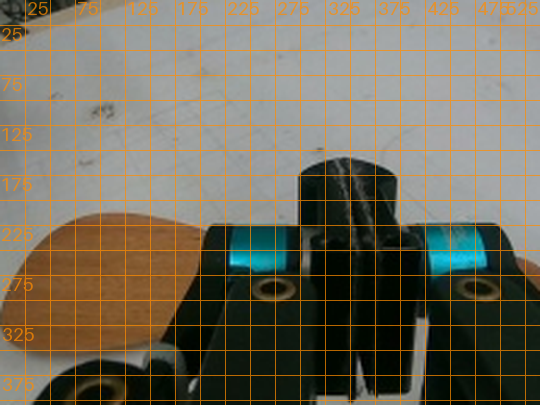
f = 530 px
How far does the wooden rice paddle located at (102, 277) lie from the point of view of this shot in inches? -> Estimated at 9.0 inches.
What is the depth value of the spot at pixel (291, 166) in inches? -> Around 11.0 inches.
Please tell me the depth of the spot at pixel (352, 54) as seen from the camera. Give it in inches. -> 14.1 inches, roughly.
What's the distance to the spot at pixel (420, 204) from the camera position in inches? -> I'd say 9.6 inches.
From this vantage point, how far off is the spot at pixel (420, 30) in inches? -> It's roughly 14.6 inches from the lens.
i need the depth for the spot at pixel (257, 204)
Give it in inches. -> Somewhere near 10.3 inches.
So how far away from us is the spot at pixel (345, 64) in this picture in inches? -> About 13.7 inches.
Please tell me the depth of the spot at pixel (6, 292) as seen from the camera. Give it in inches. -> The depth is 9.7 inches.
